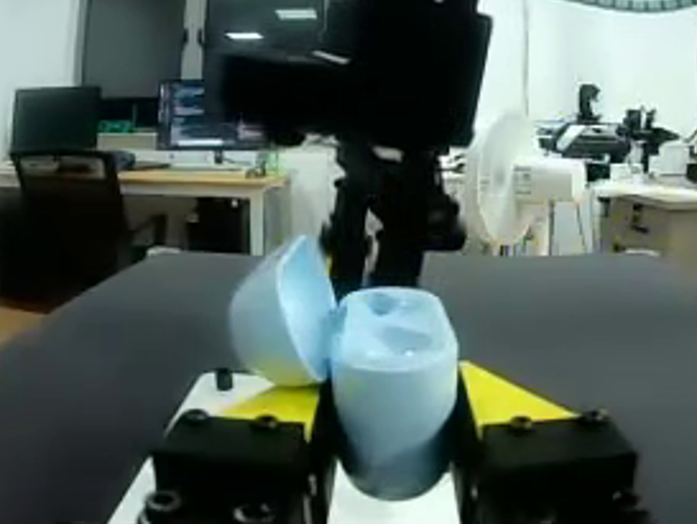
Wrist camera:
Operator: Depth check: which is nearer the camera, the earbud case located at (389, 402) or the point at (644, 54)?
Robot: The earbud case located at (389, 402), it seems.
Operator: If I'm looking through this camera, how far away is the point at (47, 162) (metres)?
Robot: Approximately 1.66 metres.
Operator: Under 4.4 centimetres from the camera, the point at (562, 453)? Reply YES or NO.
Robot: NO
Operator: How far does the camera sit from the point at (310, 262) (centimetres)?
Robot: About 13 centimetres from the camera.
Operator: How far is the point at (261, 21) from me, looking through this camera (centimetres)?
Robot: I'd estimate 263 centimetres.
